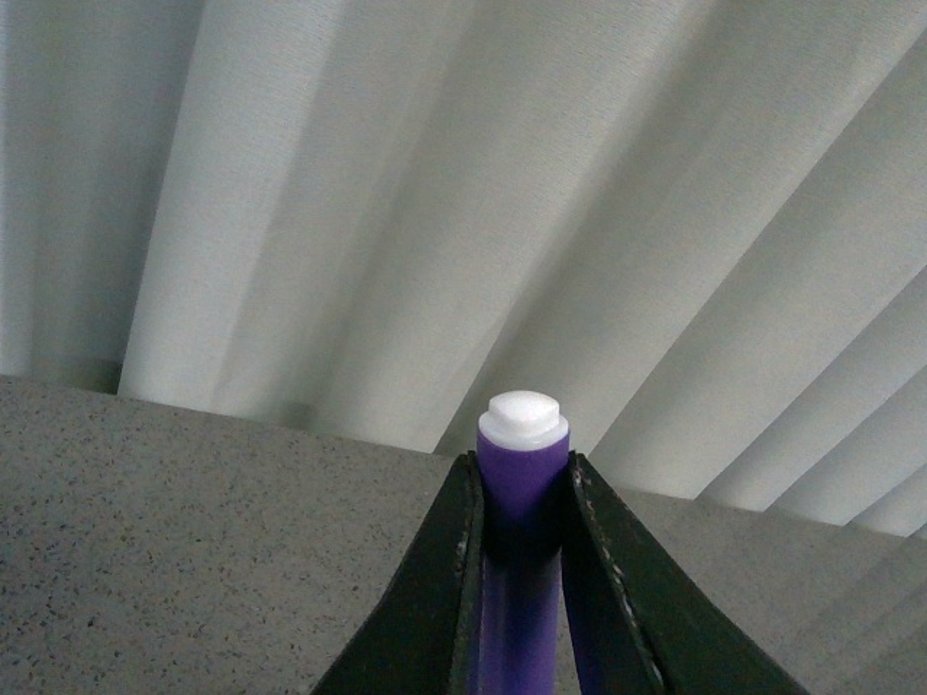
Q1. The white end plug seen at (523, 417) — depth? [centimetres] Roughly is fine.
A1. It's 9cm away.

